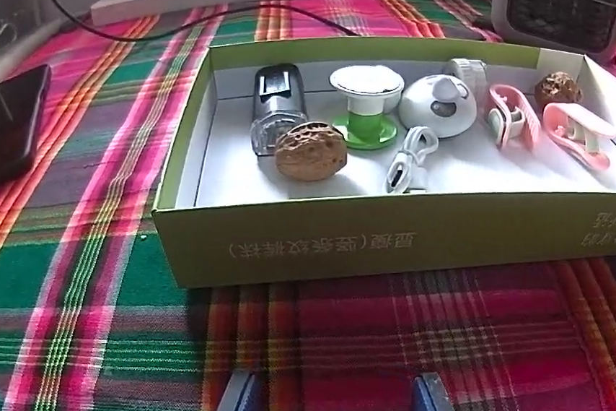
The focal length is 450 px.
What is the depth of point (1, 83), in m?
0.271
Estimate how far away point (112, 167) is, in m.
0.203
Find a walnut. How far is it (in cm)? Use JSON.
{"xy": [313, 151], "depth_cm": 16.8}
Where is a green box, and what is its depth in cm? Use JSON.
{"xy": [229, 219], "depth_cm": 12.7}
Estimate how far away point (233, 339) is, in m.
0.139
